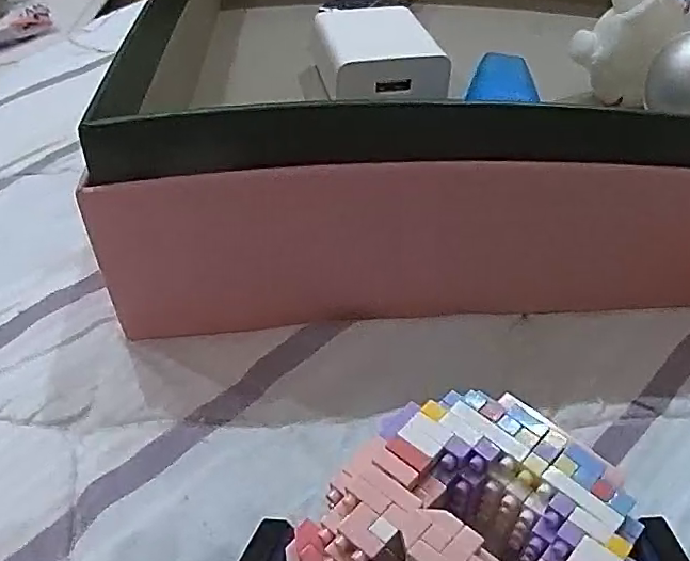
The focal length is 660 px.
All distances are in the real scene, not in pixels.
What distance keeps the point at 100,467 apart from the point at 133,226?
5.1 cm

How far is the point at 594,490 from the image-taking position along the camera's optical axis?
9.9 centimetres

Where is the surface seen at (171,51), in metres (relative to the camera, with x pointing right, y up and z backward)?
(-0.057, 0.073, -0.197)

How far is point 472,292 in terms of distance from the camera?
6.16 inches

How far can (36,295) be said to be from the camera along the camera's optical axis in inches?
6.58

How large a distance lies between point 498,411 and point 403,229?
0.048 metres

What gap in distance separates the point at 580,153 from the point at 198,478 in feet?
0.343

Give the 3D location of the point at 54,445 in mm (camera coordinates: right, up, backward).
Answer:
(-66, -34, -134)

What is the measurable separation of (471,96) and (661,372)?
0.356 feet

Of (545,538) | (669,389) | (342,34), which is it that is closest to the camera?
(545,538)

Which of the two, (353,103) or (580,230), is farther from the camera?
(580,230)

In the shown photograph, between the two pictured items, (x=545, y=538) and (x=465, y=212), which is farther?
(x=465, y=212)

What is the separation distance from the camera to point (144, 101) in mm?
167

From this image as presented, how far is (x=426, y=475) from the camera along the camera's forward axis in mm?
104

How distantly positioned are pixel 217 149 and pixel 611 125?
8.1cm

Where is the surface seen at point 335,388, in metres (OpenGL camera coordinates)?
(-0.002, -0.024, -0.145)

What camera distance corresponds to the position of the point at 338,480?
4.07 inches

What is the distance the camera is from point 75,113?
0.237 m

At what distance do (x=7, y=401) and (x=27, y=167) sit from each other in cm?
10.2

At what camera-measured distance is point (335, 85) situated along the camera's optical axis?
21.3cm

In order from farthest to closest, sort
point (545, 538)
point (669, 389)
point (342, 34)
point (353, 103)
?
1. point (342, 34)
2. point (669, 389)
3. point (353, 103)
4. point (545, 538)

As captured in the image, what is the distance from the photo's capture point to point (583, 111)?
126mm
